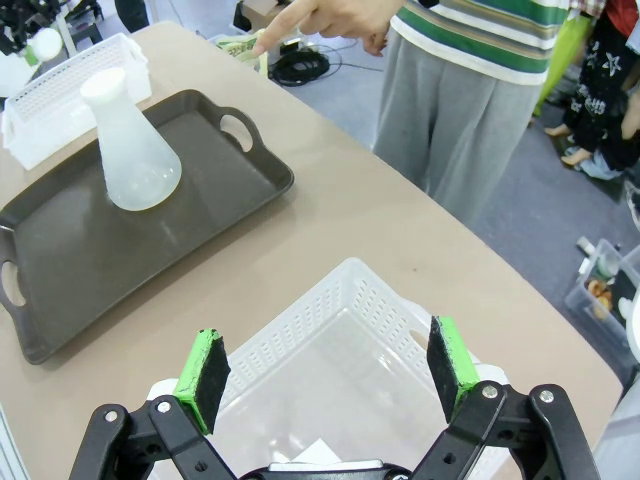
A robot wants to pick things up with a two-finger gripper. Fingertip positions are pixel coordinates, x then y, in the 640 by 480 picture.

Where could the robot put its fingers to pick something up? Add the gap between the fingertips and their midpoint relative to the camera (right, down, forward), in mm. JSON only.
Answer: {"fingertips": [[76, 113], [143, 104]], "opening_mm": 90, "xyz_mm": [-225, -147, 316]}

